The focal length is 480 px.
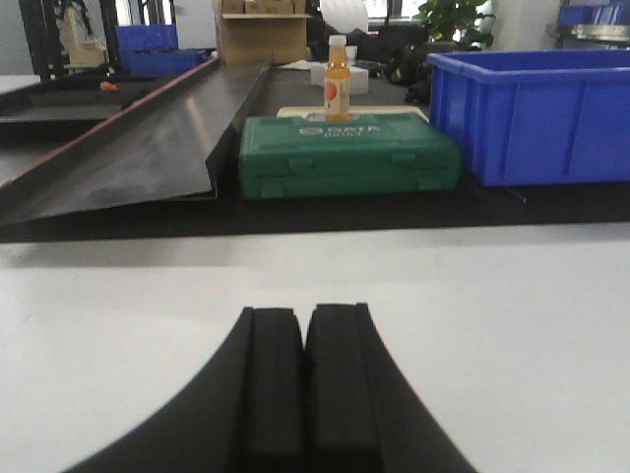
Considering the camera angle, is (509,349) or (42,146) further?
(42,146)

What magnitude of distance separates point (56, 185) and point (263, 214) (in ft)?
1.12

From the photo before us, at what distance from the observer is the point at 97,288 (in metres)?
0.59

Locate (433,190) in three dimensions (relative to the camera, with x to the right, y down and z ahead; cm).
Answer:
(20.2, -3.7, 76.4)

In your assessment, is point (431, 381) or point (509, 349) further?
point (509, 349)

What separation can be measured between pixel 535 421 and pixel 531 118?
48.2 cm

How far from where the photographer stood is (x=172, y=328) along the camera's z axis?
1.676 feet

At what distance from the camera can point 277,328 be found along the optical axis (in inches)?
4.22

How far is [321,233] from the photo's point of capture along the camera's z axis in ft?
2.39

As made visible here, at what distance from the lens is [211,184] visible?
636 mm

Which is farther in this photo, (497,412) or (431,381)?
(431,381)

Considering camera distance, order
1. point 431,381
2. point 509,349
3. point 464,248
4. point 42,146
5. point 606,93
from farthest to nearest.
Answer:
point 42,146, point 606,93, point 464,248, point 509,349, point 431,381

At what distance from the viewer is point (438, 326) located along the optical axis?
0.51 meters

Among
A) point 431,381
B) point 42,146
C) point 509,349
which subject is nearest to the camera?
point 431,381

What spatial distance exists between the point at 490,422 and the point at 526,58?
2.750 ft

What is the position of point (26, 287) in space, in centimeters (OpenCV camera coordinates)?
(-34.0, 8.9, 59.7)

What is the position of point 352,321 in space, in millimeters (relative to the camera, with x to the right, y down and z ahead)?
(11, 24, 107)

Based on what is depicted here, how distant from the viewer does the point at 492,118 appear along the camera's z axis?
0.73 m

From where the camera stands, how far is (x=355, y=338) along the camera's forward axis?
10.1 cm

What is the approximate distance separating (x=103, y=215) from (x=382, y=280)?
447 millimetres

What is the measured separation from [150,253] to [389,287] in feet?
1.09

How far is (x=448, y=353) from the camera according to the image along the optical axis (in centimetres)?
46.6

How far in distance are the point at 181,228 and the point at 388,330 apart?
1.201 ft
